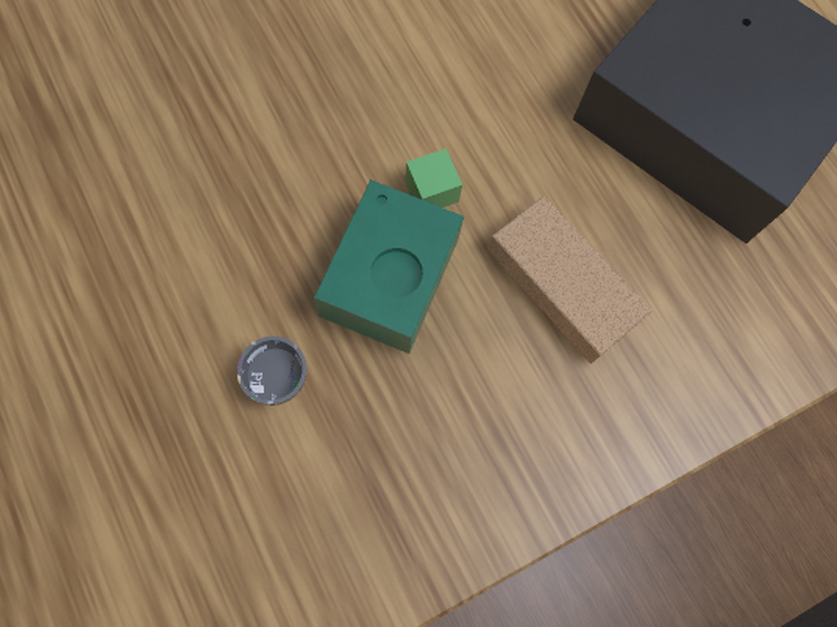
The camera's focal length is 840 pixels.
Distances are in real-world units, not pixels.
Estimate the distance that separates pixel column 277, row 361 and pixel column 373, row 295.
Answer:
0.069m
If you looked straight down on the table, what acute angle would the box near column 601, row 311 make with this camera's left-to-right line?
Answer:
50 deg
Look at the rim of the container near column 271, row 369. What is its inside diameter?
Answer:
0.033m
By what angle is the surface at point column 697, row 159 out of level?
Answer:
90 deg
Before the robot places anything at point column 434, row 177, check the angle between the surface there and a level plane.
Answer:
0 deg
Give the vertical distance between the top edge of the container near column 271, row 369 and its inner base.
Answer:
0.013m
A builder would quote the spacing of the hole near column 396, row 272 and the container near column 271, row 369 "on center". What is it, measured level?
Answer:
0.082m
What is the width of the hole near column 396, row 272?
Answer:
0.028m
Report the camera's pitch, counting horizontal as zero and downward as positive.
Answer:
74 deg
